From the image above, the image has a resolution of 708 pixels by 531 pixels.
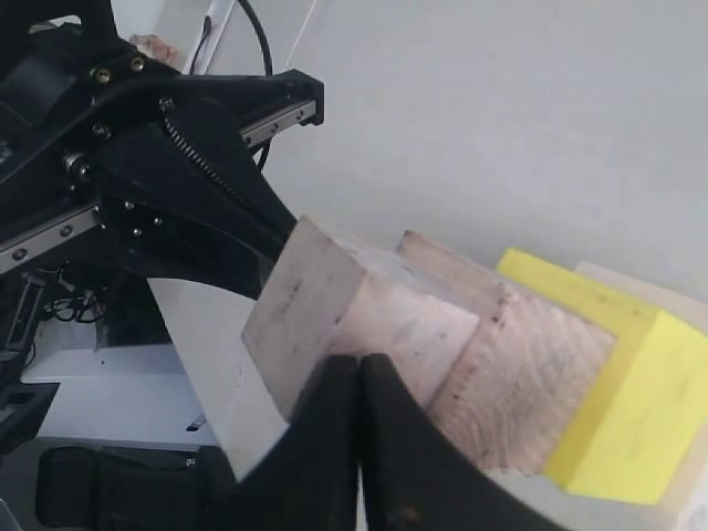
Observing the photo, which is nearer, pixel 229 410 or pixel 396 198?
pixel 396 198

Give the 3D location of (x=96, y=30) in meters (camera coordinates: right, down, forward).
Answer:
(-0.093, -0.077, 0.200)

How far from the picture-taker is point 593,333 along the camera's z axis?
0.487 feet

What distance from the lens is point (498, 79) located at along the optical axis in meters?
0.434

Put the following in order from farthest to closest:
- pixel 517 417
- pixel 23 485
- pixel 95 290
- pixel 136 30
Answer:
pixel 136 30, pixel 95 290, pixel 23 485, pixel 517 417

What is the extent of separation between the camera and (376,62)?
589 mm

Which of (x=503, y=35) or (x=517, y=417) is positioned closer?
(x=517, y=417)

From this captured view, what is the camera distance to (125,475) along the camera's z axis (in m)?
0.476

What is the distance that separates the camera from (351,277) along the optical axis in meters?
0.118

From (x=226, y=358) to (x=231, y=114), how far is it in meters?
0.471

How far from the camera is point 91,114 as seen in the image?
0.591ft

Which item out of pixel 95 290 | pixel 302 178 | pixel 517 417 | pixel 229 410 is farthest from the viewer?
pixel 95 290

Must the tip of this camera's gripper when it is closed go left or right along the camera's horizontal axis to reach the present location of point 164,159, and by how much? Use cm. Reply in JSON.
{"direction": "left", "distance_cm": 6.3}

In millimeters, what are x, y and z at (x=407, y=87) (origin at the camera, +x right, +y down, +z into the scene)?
(53, -149, 527)

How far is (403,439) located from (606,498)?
0.120m

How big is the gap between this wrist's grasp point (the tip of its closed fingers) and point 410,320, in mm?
20

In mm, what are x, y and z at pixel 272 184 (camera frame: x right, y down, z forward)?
(-101, -74, 687)

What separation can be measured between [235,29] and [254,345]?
3.346 feet

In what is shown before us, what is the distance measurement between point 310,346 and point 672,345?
107 mm

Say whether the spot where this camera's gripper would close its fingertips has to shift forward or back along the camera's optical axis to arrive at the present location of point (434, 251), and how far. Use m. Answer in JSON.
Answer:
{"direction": "forward", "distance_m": 0.036}

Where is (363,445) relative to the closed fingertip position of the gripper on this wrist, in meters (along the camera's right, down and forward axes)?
(0.000, 0.004, -0.018)

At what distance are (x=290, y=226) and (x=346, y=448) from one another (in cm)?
9.9

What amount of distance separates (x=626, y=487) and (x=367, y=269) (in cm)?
12.2

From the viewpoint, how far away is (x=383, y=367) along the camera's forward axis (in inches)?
4.24

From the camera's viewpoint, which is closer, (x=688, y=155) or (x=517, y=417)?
(x=517, y=417)

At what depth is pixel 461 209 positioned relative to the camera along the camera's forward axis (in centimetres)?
41.8

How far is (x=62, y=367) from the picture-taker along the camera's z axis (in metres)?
1.198
